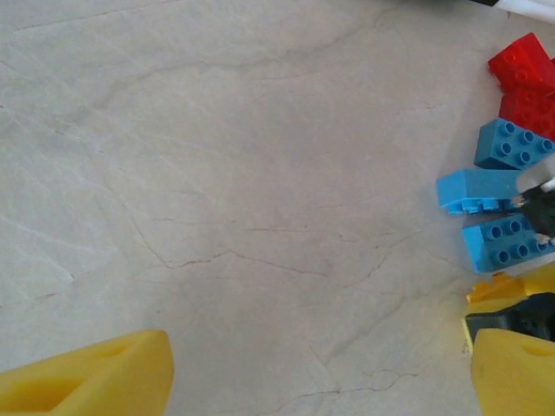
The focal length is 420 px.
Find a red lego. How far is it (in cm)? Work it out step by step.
Position in the image: (523, 65)
Endpoints: (508, 46), (537, 90)
Size in the image = √((537 - 508)² + (90 - 46)²) = 53 px
Real size ≈ 3.8 cm
Distance from the camera = focal length × real size / size in the image = 420 × 3.8 / 53 = 30.1 cm
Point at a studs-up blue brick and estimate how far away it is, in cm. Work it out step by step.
Position in the image: (499, 244)
Endpoints: (501, 218), (516, 263)
Size in the image = √((516 - 501)² + (263 - 218)²) = 47 px
Real size ≈ 3.1 cm
Distance from the camera = focal length × real size / size in the image = 420 × 3.1 / 47 = 27.7 cm
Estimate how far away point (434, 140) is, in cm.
29.8
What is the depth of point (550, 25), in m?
0.352
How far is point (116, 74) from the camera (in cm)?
24.7
